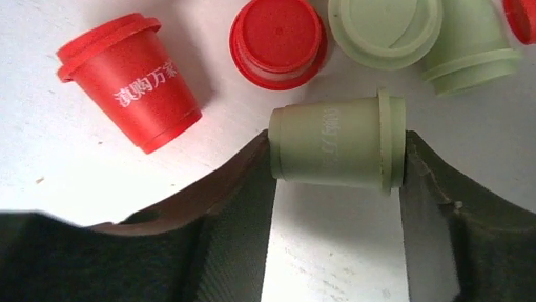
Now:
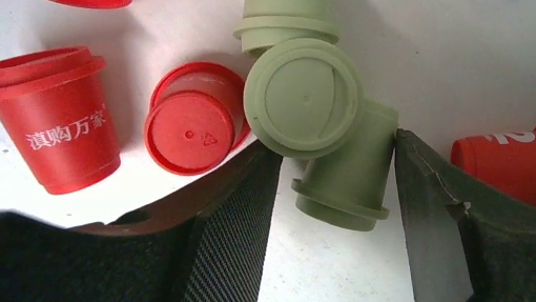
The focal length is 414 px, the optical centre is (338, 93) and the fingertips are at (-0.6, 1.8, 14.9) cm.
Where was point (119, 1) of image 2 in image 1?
out of view
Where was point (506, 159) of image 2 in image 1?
out of view
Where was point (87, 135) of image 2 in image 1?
[165, 85]
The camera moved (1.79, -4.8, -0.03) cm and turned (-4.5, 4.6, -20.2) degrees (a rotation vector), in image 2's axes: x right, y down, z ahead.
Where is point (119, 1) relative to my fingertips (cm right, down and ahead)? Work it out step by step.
In image 1: out of view, so can't triangulate
Depth ≈ 13.9 cm
Right of the camera = (x - centre x) * depth / focal length = (119 - 338) * 13.9 / 414 = -7.4 cm
Down from the camera = (y - centre y) * depth / focal length = (1 - 93) * 13.9 / 414 = -3.1 cm
From the fingertips = (right, down, depth) - fingertips = (-7.4, -3.1, 13.9) - (-0.6, 1.8, 14.9) = (-6.8, -4.9, -1.0) cm
Would closing now pinch that exact spot? no
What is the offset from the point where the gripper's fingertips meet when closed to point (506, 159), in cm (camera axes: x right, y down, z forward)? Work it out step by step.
In image 1: out of view, so can't triangulate
Depth ≈ 15.3 cm
Right of the camera = (x - centre x) * depth / focal length = (506 - 338) * 15.3 / 414 = 6.2 cm
Down from the camera = (y - centre y) * depth / focal length = (159 - 93) * 15.3 / 414 = 2.4 cm
From the fingertips = (right, down, depth) - fingertips = (6.2, 2.4, 15.3) - (-0.6, 1.8, 14.9) = (6.8, 0.6, 0.4) cm
Would closing now pinch that exact spot? no
